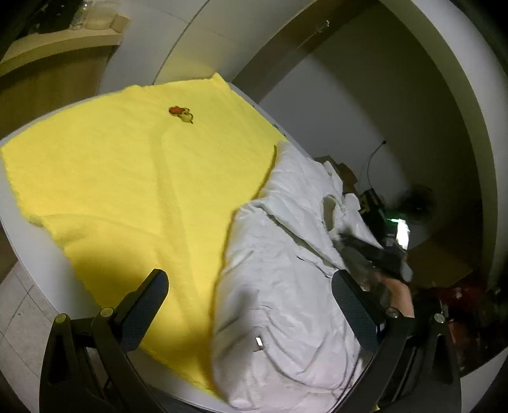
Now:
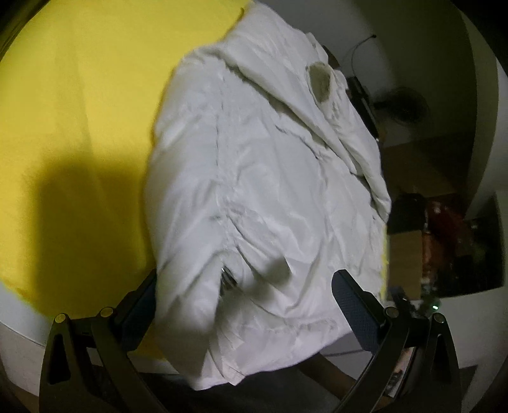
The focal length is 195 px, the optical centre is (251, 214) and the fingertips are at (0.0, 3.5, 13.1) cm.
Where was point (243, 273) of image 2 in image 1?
[270, 342]
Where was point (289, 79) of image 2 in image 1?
[306, 220]
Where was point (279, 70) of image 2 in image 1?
[299, 214]
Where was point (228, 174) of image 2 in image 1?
[265, 286]
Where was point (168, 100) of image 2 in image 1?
[234, 237]
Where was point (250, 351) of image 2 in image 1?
[269, 393]
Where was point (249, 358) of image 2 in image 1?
[267, 398]
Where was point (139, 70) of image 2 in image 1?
[212, 207]
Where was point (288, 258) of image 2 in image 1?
[300, 340]
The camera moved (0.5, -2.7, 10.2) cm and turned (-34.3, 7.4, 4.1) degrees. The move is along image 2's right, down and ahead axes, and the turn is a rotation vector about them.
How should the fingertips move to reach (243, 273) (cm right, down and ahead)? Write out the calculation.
In image 1: (270, 342)
Lens distortion: too large to triangulate
Depth ≈ 12.9 cm
Right of the camera = (x - centre x) * depth / focal length = (243 - 251) * 12.9 / 195 = -0.5 cm
Down from the camera = (y - centre y) * depth / focal length = (273 - 214) * 12.9 / 195 = 3.9 cm
Offset = (right, down, depth) - fingertips = (-0.5, 3.9, 12.9) - (0.0, 3.5, 13.1) = (-0.5, 0.4, -0.2) cm
Is that point where the fingertips would close? yes
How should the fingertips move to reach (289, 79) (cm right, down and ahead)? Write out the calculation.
In image 1: (306, 220)
Lens distortion: too large to triangulate
Depth ≈ 20.1 cm
Right of the camera ≈ 4.9 cm
Down from the camera ≈ -17.0 cm
Offset = (right, down, depth) - fingertips = (4.9, -17.0, 20.1) - (0.0, 3.5, 13.1) = (4.9, -20.5, 7.0) cm
Is that point where the fingertips would close? no
